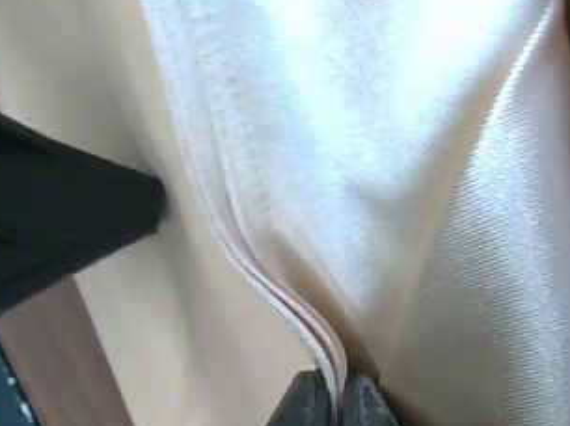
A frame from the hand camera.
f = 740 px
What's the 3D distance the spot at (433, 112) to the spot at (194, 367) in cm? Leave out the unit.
10.4
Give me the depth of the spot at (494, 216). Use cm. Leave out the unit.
10.6
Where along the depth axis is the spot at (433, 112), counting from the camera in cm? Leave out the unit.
11.3
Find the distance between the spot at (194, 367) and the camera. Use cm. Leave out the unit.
18.8
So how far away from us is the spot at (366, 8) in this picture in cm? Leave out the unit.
11.9
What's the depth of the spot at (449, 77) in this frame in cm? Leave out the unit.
11.0
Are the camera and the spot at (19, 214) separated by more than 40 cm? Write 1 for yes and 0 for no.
0
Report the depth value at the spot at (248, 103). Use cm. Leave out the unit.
14.1
